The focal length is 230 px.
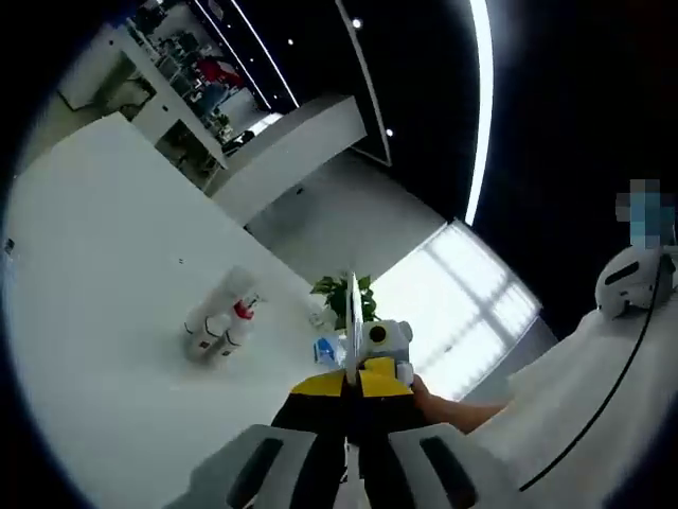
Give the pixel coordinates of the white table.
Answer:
(95, 276)

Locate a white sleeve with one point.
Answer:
[572, 382]

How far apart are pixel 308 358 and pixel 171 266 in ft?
1.83

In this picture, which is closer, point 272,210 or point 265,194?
point 265,194

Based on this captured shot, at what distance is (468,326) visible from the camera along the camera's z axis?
7.355 feet

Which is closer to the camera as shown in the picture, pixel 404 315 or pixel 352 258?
pixel 404 315

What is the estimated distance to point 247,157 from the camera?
2299mm

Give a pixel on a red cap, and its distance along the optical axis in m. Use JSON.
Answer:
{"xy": [244, 311], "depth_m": 0.339}

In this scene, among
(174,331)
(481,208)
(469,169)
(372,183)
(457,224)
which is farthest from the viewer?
(372,183)

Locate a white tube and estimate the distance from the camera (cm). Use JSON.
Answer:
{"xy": [235, 284], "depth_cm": 30.4}

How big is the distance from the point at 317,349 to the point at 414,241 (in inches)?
88.84

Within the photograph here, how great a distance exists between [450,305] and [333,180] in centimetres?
262.4

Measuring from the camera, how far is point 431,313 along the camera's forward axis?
241.8 centimetres

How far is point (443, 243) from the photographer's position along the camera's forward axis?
2.71 m

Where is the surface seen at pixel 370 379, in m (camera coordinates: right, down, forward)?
(0.010, 0.051, 0.096)

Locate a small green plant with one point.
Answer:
(344, 292)

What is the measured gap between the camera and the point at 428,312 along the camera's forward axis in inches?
95.85

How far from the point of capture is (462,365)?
209.0 cm

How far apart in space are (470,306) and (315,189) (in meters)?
2.92

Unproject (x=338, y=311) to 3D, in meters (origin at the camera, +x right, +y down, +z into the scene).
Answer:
(-0.054, 0.212, 1.119)

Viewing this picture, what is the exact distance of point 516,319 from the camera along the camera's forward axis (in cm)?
209.7

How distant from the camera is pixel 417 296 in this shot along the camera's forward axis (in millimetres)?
2540
